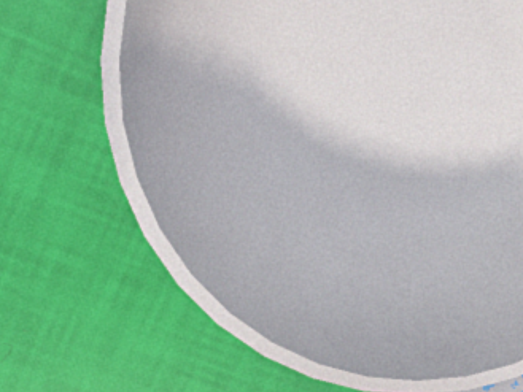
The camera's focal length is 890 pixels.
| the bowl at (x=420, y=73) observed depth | 20 centimeters |
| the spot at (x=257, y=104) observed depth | 20 centimeters |
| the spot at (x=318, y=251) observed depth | 20 centimeters |
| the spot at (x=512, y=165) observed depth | 20 centimeters |
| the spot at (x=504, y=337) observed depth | 19 centimeters |
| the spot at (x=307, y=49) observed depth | 20 centimeters |
